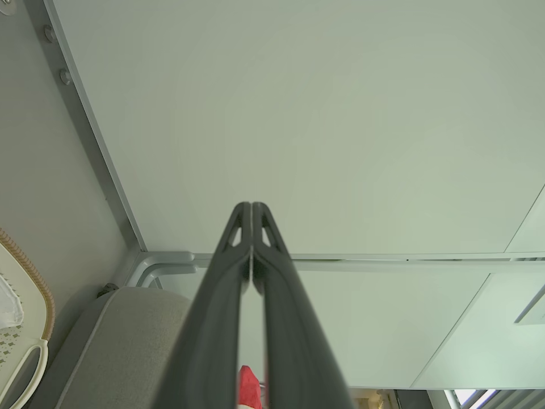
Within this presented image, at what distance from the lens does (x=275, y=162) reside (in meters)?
0.694

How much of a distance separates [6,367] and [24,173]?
0.353 metres

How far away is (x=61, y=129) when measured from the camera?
597 millimetres

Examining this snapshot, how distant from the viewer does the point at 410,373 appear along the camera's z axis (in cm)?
129.3

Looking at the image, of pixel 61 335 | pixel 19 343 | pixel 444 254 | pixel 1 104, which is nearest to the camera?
pixel 19 343

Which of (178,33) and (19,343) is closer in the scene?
(19,343)

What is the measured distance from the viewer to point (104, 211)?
2.519 ft

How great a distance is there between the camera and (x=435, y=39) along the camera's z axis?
20.66 inches

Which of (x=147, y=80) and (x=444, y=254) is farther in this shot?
(x=444, y=254)

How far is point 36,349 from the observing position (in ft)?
1.305

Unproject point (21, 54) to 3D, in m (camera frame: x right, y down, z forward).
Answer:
(-0.508, -0.305, 0.484)

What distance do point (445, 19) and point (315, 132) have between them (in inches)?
12.05

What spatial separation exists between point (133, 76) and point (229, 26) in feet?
0.772

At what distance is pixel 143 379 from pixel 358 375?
3.682 ft

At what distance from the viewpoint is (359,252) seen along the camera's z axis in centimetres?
87.9

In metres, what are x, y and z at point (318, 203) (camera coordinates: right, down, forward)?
(0.122, -0.005, 0.767)

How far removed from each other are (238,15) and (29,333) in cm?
66.8

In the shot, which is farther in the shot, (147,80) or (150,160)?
(150,160)

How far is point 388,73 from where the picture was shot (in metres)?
0.563

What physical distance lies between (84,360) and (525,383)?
176.4 cm

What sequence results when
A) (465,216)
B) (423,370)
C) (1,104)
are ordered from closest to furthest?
(1,104) < (465,216) < (423,370)

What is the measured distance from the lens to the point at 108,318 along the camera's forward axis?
62.1cm

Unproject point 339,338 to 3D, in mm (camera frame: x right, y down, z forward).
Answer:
(267, 535, 1152)
